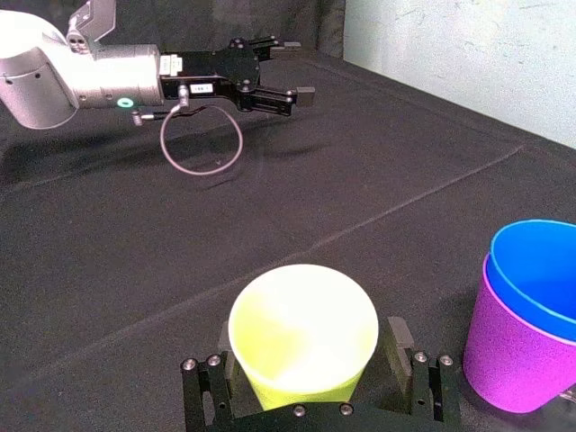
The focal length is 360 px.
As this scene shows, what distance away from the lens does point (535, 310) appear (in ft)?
0.456

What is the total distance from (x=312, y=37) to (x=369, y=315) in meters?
0.809

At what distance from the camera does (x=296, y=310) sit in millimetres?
182

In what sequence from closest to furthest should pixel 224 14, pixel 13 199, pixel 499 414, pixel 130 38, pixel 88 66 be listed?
pixel 499 414, pixel 88 66, pixel 13 199, pixel 130 38, pixel 224 14

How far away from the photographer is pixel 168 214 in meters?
0.353

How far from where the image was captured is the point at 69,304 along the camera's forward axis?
272mm

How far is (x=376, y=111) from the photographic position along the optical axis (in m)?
0.515

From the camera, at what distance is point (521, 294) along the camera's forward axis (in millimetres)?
142

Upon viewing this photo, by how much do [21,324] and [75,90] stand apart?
0.677ft

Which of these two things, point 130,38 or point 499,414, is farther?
point 130,38

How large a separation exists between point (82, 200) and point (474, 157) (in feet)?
1.443

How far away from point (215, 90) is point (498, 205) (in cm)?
29.5

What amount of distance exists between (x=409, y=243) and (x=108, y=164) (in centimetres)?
36.7

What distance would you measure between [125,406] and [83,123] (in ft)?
1.563

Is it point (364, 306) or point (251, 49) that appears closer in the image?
point (364, 306)

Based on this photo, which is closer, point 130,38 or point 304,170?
point 304,170

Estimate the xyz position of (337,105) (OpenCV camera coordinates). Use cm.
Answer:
(7.0, -17.6, 53.8)

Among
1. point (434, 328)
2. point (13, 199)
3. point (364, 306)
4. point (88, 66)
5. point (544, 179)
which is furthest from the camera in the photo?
point (13, 199)

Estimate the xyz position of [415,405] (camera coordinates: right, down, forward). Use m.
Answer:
(0.049, 0.072, 0.138)

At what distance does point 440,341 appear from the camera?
0.230m

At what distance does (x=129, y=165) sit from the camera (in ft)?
1.427

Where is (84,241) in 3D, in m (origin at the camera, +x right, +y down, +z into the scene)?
(-0.193, 0.019, 0.328)

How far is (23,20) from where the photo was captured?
0.312m
